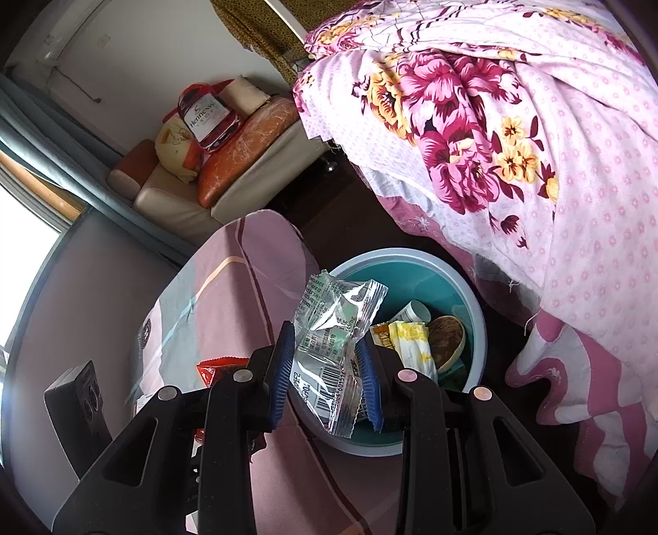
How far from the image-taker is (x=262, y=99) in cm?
116.3

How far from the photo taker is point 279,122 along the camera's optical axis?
0.959m

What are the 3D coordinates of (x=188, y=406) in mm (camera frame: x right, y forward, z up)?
(-44, 64, -46)

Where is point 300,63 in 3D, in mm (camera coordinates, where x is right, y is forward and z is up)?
(-157, 1201, 1262)

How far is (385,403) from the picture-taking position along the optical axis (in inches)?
2.63

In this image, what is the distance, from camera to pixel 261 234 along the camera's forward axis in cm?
53.0

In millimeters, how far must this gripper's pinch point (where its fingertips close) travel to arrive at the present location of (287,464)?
167

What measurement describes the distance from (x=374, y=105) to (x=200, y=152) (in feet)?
4.235

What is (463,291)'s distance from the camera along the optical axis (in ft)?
0.726

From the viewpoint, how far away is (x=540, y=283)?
149mm

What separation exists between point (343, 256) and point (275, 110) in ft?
2.466

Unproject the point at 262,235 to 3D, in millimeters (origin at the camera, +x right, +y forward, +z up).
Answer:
(-135, 530, 65)

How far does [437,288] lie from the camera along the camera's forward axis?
0.290 metres

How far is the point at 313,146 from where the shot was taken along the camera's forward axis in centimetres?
108.5

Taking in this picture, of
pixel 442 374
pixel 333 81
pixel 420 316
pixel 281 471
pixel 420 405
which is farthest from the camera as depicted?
pixel 333 81

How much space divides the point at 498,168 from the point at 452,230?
128mm

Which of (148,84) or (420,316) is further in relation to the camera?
(148,84)

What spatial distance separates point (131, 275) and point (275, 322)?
0.987 meters

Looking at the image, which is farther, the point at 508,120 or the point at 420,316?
the point at 420,316

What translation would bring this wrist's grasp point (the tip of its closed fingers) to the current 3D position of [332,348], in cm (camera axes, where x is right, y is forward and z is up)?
(0.2, -1.0, -0.4)

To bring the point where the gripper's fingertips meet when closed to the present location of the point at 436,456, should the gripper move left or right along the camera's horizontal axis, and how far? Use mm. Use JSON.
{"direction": "right", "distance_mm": 25}

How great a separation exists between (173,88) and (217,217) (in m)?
1.035

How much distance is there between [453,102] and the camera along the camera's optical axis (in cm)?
17.4

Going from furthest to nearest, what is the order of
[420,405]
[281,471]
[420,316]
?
[420,316]
[281,471]
[420,405]

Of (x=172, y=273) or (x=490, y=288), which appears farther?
(x=172, y=273)

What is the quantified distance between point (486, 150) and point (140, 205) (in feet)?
4.051

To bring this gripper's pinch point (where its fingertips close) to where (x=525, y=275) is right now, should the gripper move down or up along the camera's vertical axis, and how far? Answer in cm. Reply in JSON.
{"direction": "up", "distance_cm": 2.7}
